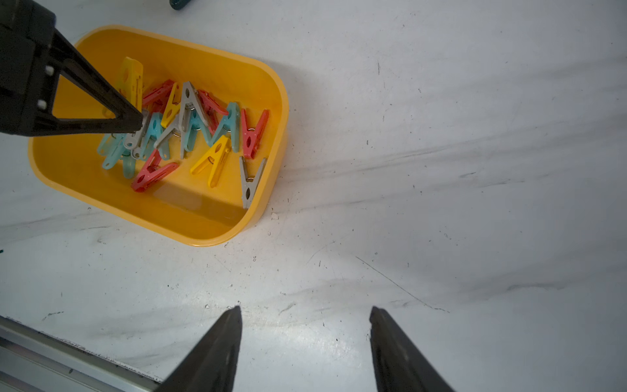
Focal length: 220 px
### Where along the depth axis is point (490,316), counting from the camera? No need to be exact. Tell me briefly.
Looks like 21 centimetres.

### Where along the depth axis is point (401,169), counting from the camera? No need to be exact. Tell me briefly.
Looks like 24 centimetres.

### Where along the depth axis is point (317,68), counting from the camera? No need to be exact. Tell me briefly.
Looks like 27 centimetres.

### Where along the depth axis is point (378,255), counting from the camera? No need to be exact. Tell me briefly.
Looks like 23 centimetres.

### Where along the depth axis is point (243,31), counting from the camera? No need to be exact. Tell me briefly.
Looks like 29 centimetres.

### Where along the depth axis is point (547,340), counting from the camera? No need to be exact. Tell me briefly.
Looks like 20 centimetres.

